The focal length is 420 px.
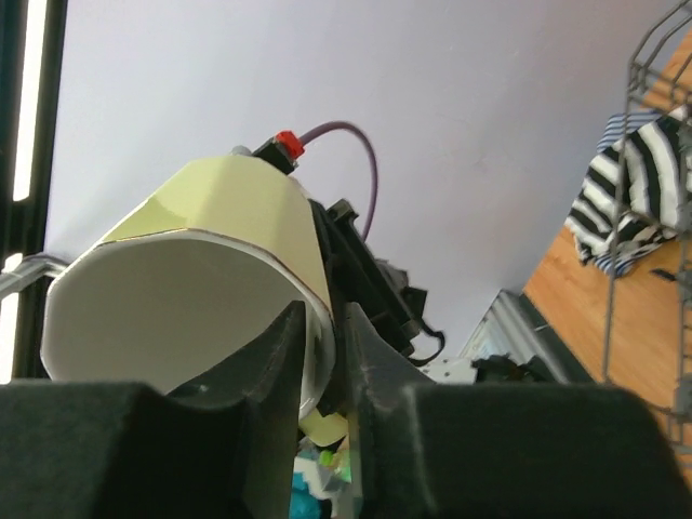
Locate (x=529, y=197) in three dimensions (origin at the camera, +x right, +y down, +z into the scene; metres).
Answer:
(0.357, -0.114, 0.801)

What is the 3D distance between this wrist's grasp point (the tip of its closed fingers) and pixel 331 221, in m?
0.098

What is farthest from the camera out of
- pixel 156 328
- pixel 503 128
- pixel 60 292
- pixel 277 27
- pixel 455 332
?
pixel 455 332

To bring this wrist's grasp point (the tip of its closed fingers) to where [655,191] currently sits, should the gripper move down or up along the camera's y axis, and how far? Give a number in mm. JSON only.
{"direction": "up", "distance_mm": 107}

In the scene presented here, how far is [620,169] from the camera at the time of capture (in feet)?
1.946

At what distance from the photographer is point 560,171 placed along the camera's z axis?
30.69 inches

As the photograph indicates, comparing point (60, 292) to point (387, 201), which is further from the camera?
point (387, 201)

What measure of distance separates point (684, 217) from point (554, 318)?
305mm

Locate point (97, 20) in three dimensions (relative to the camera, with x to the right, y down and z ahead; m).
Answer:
(-0.410, -0.397, 0.697)

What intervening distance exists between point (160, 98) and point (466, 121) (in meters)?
0.548

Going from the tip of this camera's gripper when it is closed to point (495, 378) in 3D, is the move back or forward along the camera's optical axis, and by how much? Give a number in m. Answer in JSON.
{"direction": "forward", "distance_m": 0.419}

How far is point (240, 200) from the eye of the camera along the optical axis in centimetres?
14.7

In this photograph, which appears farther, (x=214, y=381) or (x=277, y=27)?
(x=277, y=27)

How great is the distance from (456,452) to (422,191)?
79.8 cm

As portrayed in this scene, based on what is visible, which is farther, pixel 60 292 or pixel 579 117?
pixel 579 117

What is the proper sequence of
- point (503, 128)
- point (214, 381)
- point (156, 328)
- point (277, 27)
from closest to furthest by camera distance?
point (214, 381) < point (156, 328) < point (277, 27) < point (503, 128)

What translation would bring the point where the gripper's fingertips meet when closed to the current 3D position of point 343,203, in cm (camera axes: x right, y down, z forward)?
(0.7, -5.1, 9.9)

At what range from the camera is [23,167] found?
782 millimetres

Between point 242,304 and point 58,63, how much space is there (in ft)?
2.586

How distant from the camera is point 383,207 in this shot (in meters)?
0.817

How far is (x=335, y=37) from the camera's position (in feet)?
2.302

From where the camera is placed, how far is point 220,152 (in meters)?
0.781

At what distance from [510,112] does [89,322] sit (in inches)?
30.24

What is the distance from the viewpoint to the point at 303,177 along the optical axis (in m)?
0.800

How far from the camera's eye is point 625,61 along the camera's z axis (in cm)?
70.4

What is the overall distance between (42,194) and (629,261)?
40.27 inches

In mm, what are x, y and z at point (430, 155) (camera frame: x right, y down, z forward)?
(163, -188, 776)
